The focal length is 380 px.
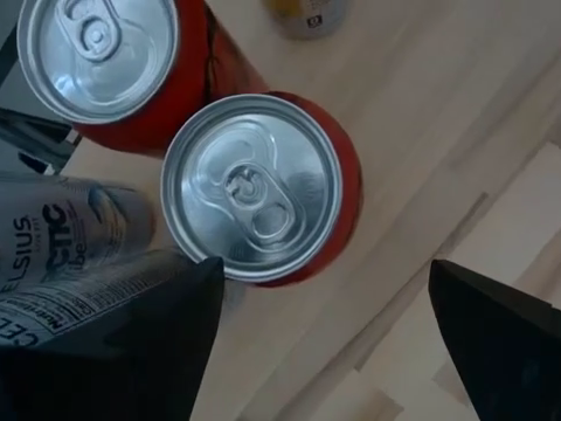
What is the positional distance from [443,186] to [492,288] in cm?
18.5

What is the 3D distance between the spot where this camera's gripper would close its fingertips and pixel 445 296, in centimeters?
3.0

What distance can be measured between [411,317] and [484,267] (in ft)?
0.198

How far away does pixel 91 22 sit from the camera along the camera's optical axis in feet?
0.377

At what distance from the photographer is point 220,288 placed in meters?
0.102

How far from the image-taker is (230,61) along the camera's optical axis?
0.140 metres

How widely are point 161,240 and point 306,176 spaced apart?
16.8 centimetres

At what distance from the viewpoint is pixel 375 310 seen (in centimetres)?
26.6

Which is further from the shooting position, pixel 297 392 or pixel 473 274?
pixel 297 392

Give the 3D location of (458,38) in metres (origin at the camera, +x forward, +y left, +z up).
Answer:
(0.208, -0.101, 0.097)

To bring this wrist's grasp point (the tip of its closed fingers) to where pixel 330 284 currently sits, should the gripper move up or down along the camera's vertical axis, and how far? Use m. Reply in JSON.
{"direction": "down", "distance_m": 0.025}

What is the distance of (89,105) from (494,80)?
0.665ft

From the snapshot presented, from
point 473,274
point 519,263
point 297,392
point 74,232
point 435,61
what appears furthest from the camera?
point 297,392

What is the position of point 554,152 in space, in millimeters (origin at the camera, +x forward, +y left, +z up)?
(240, -182, 38)

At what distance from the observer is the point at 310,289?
9.06 inches

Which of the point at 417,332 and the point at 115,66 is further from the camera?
the point at 417,332

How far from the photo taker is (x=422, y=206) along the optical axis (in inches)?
10.15

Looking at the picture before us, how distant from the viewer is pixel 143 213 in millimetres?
240

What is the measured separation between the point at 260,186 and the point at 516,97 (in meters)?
0.223

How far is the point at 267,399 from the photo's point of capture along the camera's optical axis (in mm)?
285

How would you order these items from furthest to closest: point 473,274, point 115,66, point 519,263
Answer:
point 519,263
point 115,66
point 473,274

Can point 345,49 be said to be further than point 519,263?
No

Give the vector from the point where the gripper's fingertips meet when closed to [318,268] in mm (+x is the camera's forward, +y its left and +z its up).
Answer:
(3, 4, 3)

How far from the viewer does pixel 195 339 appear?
0.084 meters

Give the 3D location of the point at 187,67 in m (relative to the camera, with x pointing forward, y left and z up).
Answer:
(0.117, 0.028, 0.044)

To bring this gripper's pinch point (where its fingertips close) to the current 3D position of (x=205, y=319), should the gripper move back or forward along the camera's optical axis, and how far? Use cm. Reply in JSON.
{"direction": "back", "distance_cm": 1.9}
